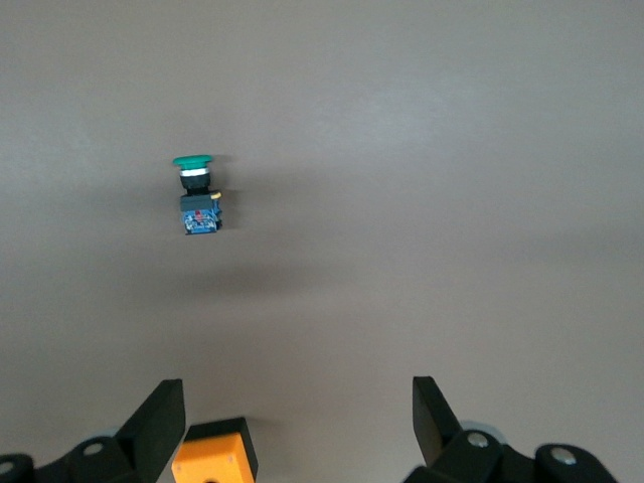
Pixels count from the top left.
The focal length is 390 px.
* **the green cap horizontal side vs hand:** left
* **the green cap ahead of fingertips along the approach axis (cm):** 23
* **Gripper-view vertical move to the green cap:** up
